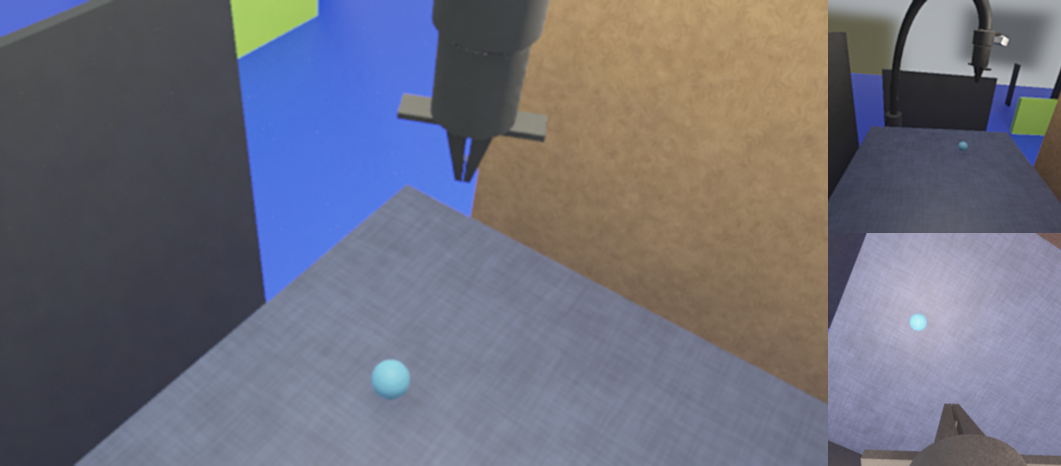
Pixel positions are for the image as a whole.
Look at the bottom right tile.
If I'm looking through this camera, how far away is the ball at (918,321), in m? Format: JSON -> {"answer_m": 0.398}
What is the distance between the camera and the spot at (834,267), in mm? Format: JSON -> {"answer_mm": 910}
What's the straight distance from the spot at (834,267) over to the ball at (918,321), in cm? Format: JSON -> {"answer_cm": 81.3}
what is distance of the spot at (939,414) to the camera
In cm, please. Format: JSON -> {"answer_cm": 51.2}
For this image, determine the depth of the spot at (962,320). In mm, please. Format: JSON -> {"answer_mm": 446}
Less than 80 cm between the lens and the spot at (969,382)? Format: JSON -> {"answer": true}
